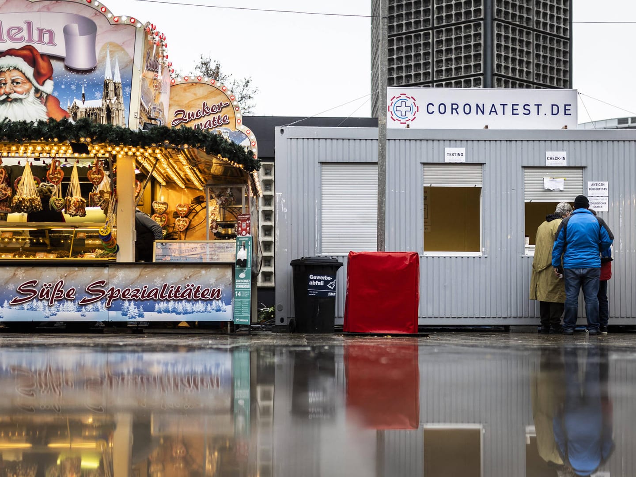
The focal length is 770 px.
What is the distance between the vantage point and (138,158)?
12.9 m

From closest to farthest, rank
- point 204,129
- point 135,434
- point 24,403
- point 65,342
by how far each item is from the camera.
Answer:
point 135,434 < point 24,403 < point 65,342 < point 204,129

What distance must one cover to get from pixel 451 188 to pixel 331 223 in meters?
2.86

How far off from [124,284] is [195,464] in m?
8.83

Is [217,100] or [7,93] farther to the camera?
[217,100]

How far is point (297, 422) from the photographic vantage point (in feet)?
16.4

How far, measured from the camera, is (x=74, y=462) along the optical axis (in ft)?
13.2

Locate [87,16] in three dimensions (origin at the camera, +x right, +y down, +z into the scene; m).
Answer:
(-3.76, -3.62, 12.52)

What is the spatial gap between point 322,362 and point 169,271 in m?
5.14

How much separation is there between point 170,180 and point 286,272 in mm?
4258

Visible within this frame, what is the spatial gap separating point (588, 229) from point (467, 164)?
9.69 feet

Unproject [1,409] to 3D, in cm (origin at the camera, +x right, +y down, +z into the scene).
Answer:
(-219, 118, 532)

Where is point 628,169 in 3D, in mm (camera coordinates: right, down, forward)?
(5938, -1314, 14587)

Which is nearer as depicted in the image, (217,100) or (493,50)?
(217,100)

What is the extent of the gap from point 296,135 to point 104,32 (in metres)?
3.83

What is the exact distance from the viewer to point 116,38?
12.5m

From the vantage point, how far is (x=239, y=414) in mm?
5260

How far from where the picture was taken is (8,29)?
12553 millimetres

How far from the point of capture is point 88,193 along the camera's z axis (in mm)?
13770

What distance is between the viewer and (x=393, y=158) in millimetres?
14470

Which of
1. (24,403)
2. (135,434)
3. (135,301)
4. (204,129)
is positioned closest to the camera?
(135,434)

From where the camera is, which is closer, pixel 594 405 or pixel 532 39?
pixel 594 405

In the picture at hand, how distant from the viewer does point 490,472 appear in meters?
3.94
